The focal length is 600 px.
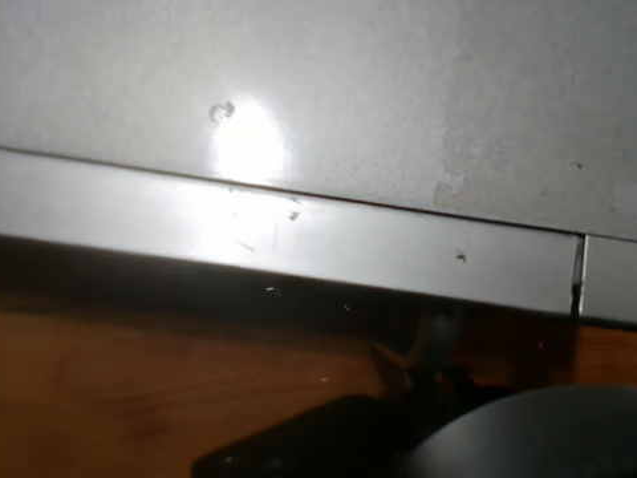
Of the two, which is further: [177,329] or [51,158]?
[177,329]

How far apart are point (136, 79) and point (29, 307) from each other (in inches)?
12.29

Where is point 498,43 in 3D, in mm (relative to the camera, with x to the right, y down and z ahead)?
(50, -54, 166)

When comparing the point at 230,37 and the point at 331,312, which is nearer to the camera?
the point at 230,37

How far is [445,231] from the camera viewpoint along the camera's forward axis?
165 millimetres

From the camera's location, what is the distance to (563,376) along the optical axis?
1.407ft

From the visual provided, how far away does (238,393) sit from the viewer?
1.385 ft

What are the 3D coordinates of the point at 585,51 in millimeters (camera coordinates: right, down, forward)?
(75, -52, 167)

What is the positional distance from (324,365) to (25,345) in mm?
206

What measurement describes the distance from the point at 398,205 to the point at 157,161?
0.217 feet

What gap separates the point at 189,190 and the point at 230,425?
296mm

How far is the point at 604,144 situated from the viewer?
0.166 metres

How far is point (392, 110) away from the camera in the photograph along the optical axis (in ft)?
0.540

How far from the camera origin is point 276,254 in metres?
0.163

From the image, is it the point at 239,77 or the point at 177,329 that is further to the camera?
the point at 177,329

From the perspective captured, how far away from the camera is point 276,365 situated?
424 mm

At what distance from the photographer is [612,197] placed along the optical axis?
0.165 metres

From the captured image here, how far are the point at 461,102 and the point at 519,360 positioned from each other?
311 mm

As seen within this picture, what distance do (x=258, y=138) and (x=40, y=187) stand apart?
2.32 inches

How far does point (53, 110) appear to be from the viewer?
6.37 inches

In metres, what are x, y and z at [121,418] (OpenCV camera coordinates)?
(-0.136, 0.124, 0.418)
